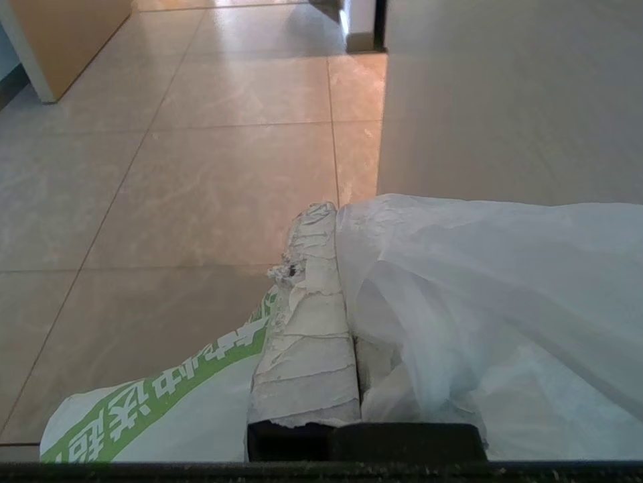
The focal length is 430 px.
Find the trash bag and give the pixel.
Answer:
(507,302)

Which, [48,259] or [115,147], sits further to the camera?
[115,147]

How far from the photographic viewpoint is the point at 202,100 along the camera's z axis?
1551 millimetres

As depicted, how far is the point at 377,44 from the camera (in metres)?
1.803

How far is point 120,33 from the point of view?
2058mm

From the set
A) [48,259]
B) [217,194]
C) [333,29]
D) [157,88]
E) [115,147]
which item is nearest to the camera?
[48,259]

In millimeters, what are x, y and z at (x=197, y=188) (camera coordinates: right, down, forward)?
(-346, -145, 1186)

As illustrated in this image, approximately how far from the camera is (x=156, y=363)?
0.807m

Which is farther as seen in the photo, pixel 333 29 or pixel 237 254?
pixel 333 29

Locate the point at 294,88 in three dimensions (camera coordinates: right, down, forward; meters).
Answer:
(-0.104, -0.563, 1.597)

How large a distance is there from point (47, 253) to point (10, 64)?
107.9cm

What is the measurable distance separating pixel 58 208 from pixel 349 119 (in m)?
0.913

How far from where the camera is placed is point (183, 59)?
5.932 feet

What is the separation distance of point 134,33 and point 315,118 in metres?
1.217

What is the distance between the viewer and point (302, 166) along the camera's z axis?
4.106ft

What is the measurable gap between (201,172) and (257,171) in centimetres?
16.5

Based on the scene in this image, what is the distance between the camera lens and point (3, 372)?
0.795 meters

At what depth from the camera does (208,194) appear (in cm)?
116.6
